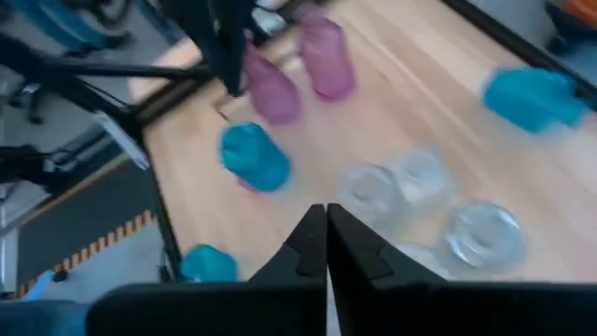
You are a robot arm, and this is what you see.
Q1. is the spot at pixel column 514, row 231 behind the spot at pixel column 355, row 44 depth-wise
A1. Nope.

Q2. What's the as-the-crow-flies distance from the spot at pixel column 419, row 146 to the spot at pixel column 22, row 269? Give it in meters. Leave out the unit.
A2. 2.302

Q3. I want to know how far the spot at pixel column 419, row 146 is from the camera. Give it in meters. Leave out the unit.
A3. 0.520

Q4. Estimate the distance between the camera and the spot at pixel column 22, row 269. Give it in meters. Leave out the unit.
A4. 1.774

